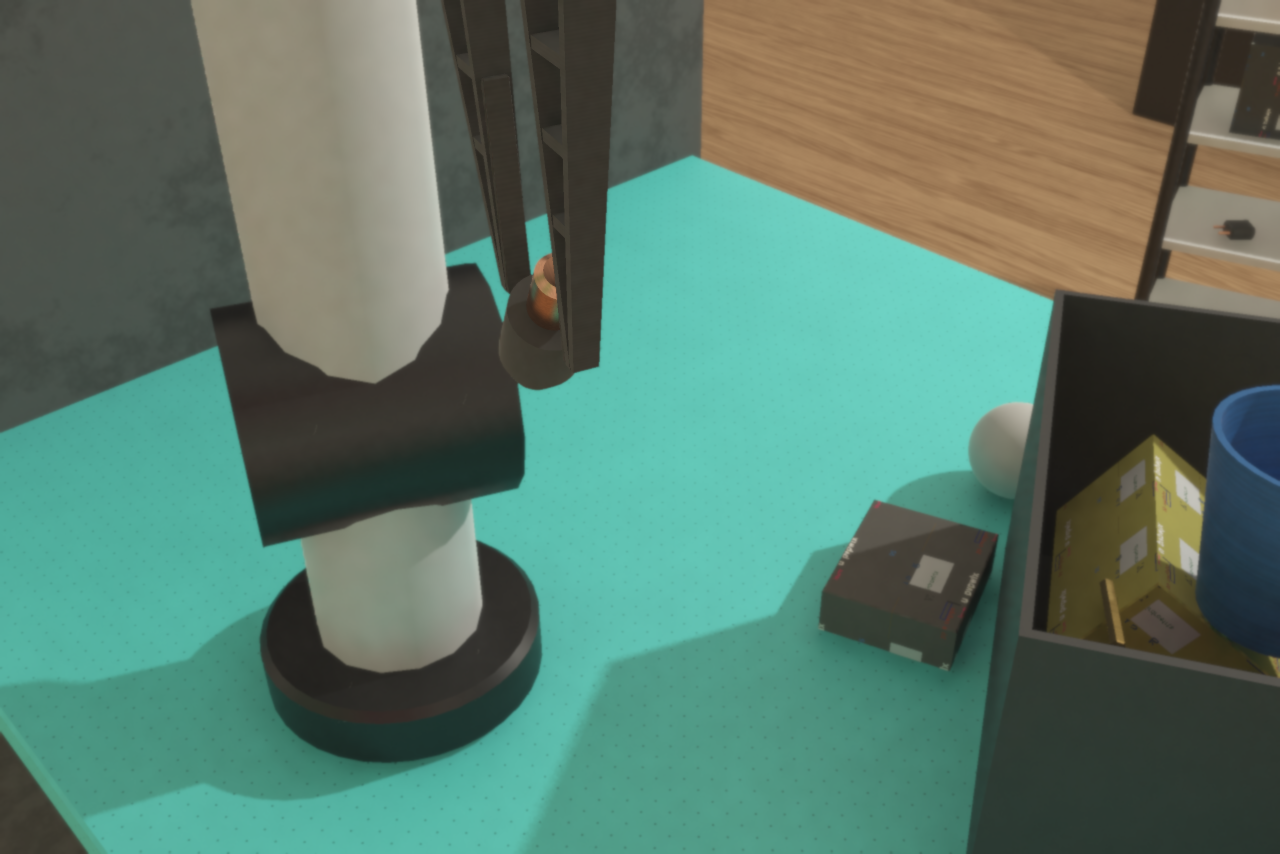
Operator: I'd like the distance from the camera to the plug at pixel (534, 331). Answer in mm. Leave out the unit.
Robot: 233
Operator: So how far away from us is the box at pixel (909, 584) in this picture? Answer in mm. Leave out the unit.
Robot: 693
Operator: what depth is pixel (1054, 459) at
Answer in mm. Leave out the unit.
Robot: 713
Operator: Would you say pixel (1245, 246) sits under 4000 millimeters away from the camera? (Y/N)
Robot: Y
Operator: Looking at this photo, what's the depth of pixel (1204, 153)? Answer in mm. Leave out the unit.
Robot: 2875
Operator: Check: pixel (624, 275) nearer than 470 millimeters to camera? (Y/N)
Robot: N
